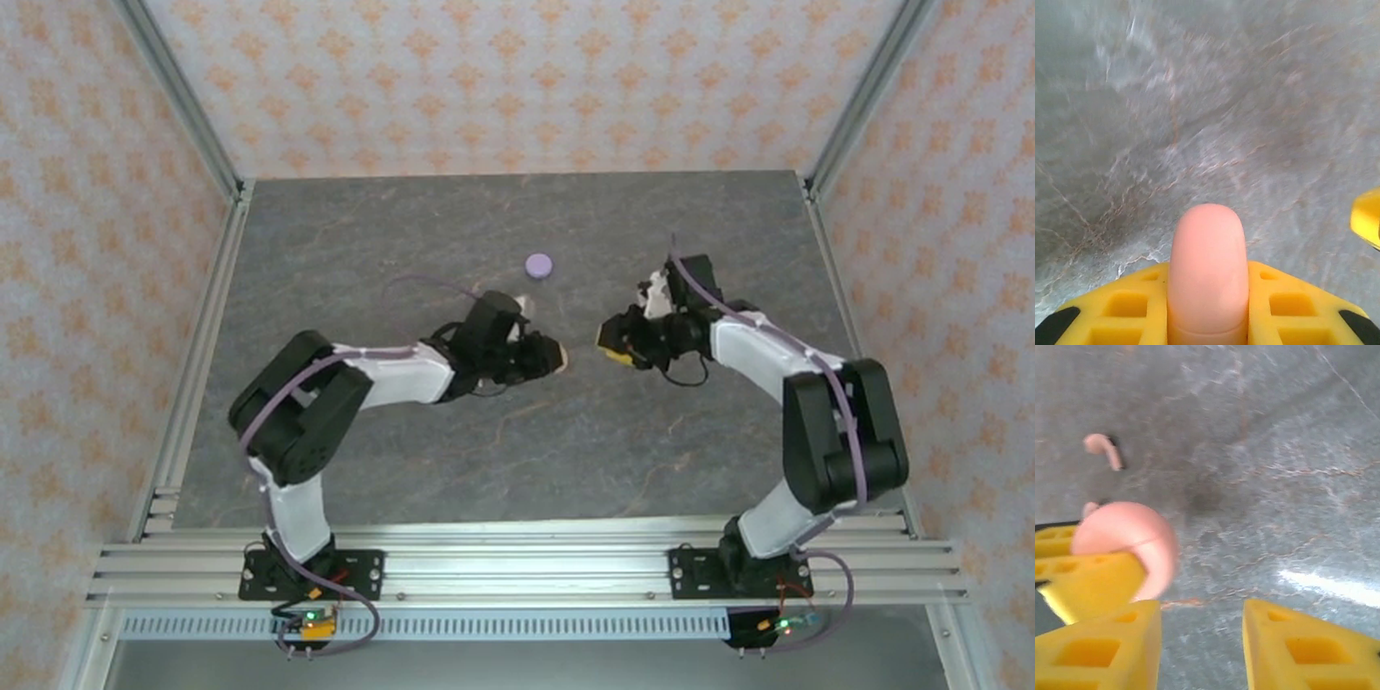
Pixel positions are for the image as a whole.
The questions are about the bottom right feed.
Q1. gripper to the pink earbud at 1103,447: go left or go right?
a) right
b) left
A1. b

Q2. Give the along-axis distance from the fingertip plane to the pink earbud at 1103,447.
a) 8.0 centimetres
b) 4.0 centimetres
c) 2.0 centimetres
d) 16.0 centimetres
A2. d

